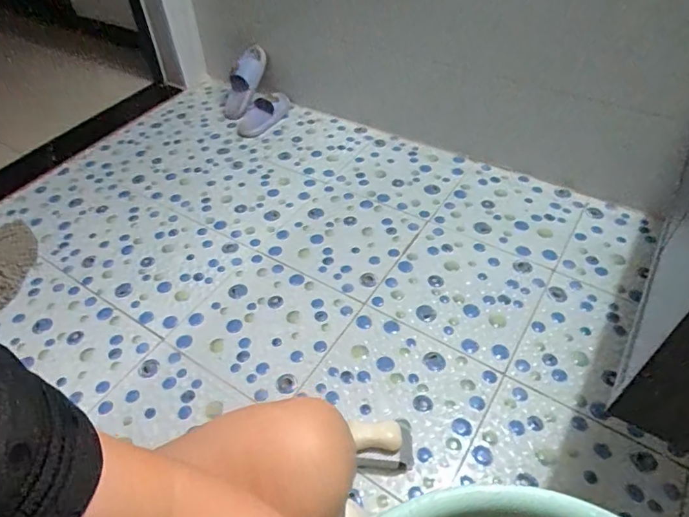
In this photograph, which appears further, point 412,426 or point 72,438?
point 412,426

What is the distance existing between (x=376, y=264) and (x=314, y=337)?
23.6cm

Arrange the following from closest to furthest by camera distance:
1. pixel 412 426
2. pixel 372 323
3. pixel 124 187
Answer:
pixel 412 426 → pixel 372 323 → pixel 124 187

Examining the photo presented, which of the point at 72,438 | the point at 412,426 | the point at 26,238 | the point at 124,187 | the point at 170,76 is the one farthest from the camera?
the point at 170,76

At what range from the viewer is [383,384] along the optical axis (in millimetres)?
881

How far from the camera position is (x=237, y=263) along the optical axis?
111.1cm

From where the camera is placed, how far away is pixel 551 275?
1055 mm

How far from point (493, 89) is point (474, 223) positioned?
41.5cm

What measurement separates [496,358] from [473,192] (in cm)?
49.5

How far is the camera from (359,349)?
0.930 metres

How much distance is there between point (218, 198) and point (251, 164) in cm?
16.0

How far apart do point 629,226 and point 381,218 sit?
572mm

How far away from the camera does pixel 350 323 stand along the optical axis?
0.974 meters

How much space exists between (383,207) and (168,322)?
58.7 centimetres

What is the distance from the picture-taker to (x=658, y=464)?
789 mm

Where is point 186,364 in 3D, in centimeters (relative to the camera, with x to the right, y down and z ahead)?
(-30.3, 20.3, 91.2)

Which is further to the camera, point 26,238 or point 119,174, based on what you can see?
point 119,174

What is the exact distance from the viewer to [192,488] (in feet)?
0.903

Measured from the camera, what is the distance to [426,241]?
3.732 ft

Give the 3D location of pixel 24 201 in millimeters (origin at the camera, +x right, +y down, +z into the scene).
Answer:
(-840, -150, 1218)

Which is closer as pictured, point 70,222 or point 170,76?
point 70,222

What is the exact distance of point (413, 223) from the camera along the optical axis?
3.870 feet

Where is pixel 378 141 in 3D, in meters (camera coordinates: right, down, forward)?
(0.102, -0.352, 1.463)
